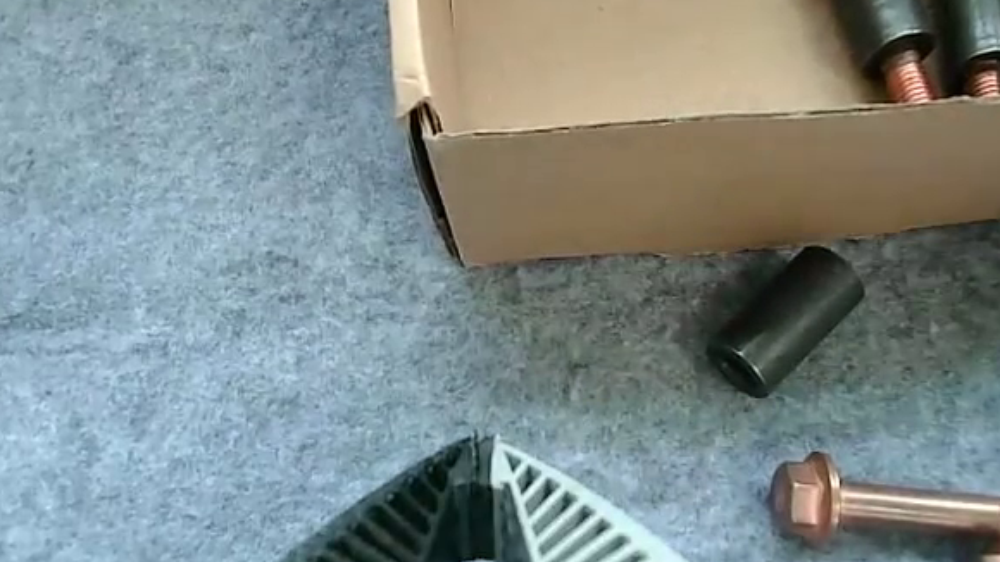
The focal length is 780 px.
Measure the width of the loose sleeve @ (788, 321) from the image. I need it in inches. 0.7
Estimate the distance from the camera to the loose sleeve @ (788, 321). I need it in inches. 6.6
The loose sleeve @ (788, 321) is how far from the bolt heads @ (807, 495), in inches? 1.5
